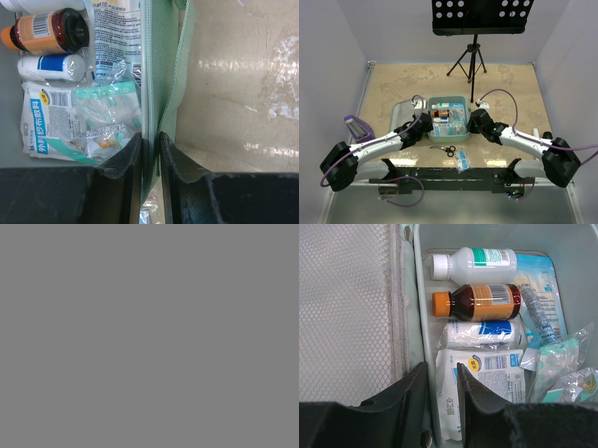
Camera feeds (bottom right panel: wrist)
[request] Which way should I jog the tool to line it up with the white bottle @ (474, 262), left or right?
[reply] For the white bottle @ (474, 262), it's right.
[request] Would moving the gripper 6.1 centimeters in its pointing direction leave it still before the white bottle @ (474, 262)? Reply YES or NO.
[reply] YES
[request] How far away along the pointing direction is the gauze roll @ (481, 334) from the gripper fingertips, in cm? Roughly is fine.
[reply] Close to 6 centimeters.
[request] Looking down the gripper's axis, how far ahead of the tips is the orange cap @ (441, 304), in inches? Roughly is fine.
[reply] Something like 3 inches.
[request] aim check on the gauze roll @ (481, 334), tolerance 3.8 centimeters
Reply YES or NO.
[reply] NO
